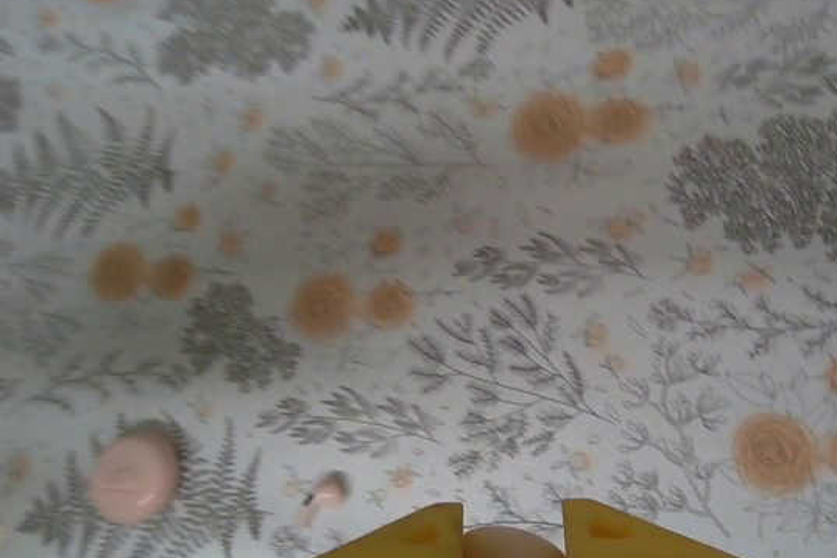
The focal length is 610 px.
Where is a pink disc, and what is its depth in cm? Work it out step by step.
Location: (133, 476)
Edge pixels: (134, 434), (134, 522)
Size in the image = 522 - 434 = 88 px
Actual size ≈ 4.8 cm
Distance from the camera = focal length * actual size / size in the image = 610 * 4.8 / 88 = 33.3 cm
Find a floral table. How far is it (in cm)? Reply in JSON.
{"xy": [468, 161], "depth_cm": 37.0}
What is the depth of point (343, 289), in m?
0.36
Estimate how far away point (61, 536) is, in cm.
35.4
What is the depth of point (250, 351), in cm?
36.3
